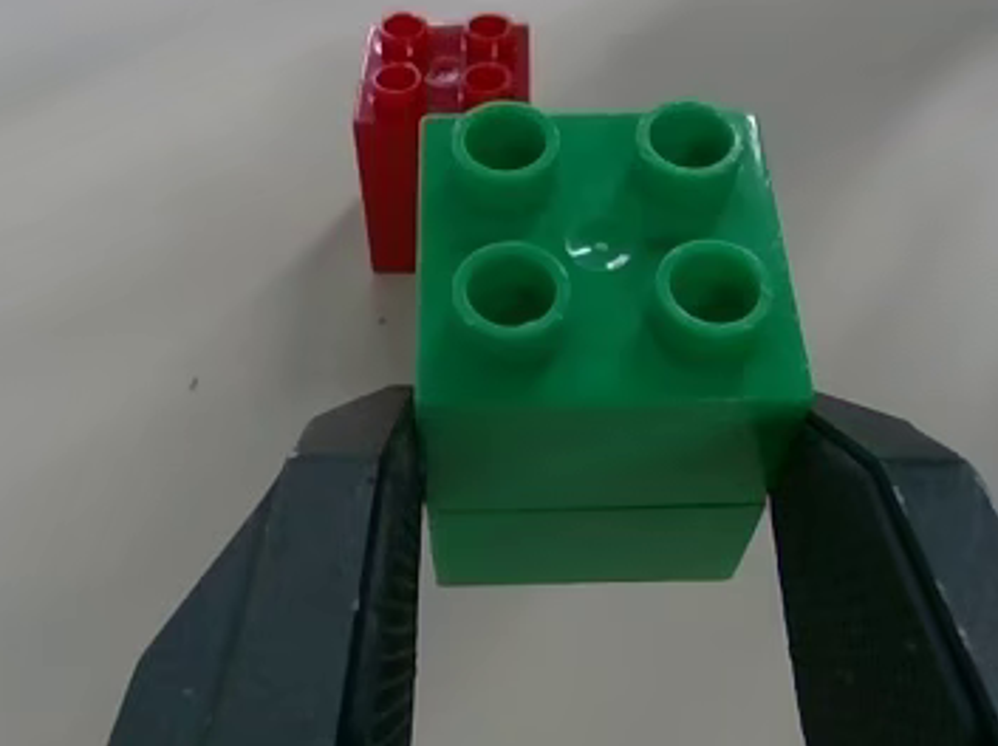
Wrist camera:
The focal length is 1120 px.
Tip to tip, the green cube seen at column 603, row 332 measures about 4.6 cm.
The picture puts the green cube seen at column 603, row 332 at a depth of 9.3 cm.
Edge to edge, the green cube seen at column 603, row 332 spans 3.2 cm.
